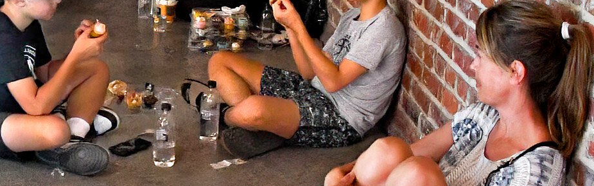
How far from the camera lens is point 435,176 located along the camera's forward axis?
7.20 feet

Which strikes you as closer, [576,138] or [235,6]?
[576,138]

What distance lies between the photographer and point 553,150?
216cm

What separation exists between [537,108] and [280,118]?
137 centimetres

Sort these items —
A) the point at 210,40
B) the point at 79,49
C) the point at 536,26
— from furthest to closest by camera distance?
the point at 210,40 → the point at 79,49 → the point at 536,26

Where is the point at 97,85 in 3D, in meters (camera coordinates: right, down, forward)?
(-0.72, -0.03, 3.54)

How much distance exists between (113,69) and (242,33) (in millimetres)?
728

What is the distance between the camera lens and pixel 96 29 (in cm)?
329

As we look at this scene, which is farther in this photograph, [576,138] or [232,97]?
[232,97]

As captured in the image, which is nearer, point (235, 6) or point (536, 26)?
point (536, 26)

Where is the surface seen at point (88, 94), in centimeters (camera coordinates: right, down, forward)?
(-74, 0, 352)

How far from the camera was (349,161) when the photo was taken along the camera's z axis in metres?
3.47

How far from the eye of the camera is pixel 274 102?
11.4 feet

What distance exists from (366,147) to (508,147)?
4.49ft

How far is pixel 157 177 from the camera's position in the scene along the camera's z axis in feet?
10.9

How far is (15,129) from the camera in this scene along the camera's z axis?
3.25 metres

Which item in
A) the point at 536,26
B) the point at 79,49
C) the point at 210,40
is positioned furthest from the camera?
the point at 210,40

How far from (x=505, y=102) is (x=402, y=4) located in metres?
1.36

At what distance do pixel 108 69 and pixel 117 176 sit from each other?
835 mm

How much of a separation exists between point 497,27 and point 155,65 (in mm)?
2513

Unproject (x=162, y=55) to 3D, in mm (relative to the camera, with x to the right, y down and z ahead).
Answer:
(-632, -178, 4621)

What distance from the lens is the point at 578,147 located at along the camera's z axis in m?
2.18

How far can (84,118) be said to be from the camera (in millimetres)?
3520
